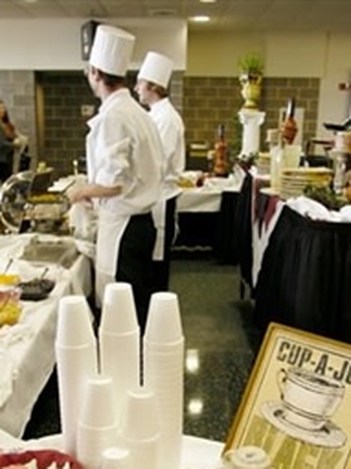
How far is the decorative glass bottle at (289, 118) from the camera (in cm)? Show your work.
Edges: (289, 98), (289, 144)
Actual size ≈ 27.2 cm
Size in the image = 144 - 98 = 46 px
Focal length ≈ 550 px
Distance from the camera = focal length · actual size / size in the image = 550 · 27.2 / 46 = 325.2 cm
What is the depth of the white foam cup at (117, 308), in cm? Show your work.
Edges: (118, 282), (118, 334)
Actual size ≈ 7.0 cm
Size in the image = 334 - 282 = 52 px
Distance from the camera = focal length · actual size / size in the image = 550 · 7.0 / 52 = 74.0 cm
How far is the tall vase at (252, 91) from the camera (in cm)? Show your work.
Edges: (250, 73), (250, 108)
Actual size ≈ 31.2 cm
Size in the image = 108 - 73 = 35 px
Distance from the camera = focal length · actual size / size in the image = 550 · 31.2 / 35 = 490.3 cm
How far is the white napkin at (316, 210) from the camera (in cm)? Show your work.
Edges: (288, 198), (338, 221)
Actual size ≈ 20.6 cm
Size in the image = √((338 - 288)² + (221 - 198)²) = 55 px
Distance from the camera = focal length · actual size / size in the image = 550 · 20.6 / 55 = 206.0 cm
